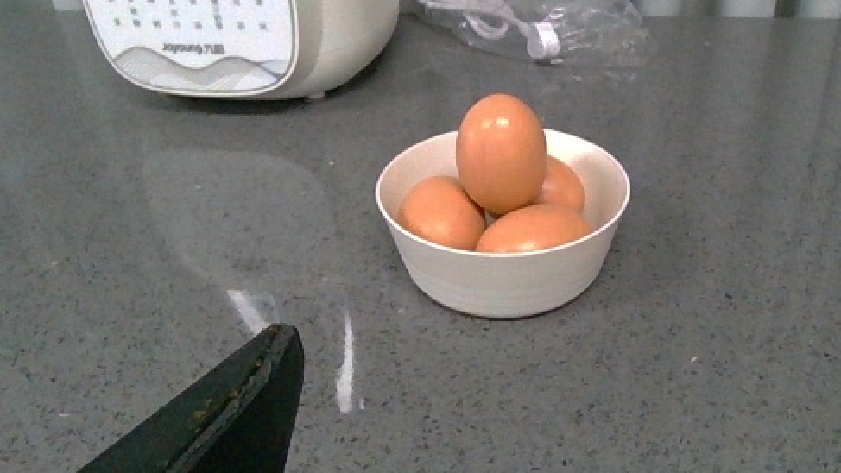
1. What depth would a depth sensor at the camera report for the top egg? Answer in a sentence.
The depth of the top egg is 302 mm.
2. Advance the TCP 100 mm along its approach direction: would it remain short of the white bowl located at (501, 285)? Write 1 for yes and 0 for no.
1
3. Looking at the image, does the white bowl sit to the right of the end effector? Write 1 for yes and 0 for no.
0
4. quick check: the top egg left or right of the tool tip
Answer in a sentence.
The top egg is positioned to the gripper's left.
